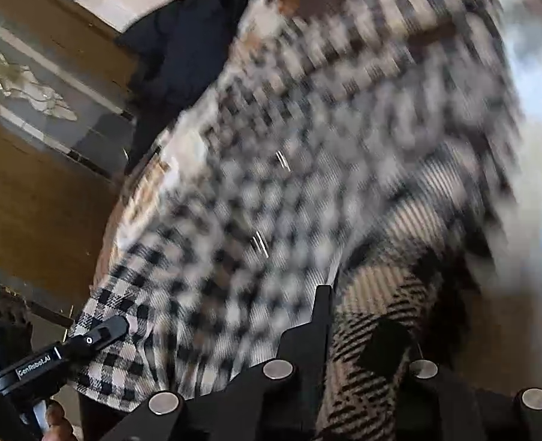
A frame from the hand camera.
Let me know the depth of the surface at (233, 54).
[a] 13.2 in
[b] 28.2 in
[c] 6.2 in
b
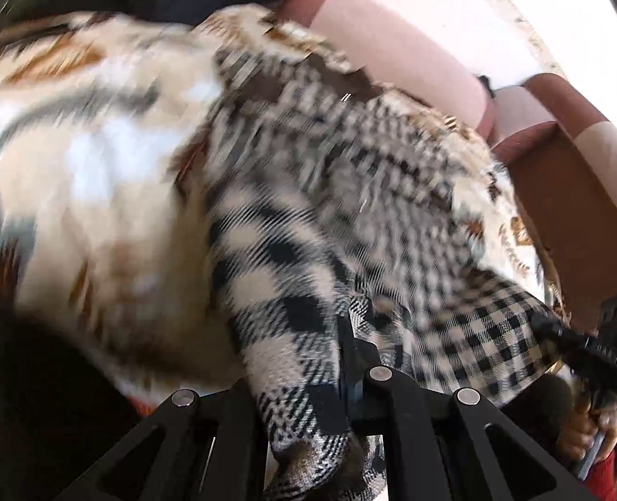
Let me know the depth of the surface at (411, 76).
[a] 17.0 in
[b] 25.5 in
b
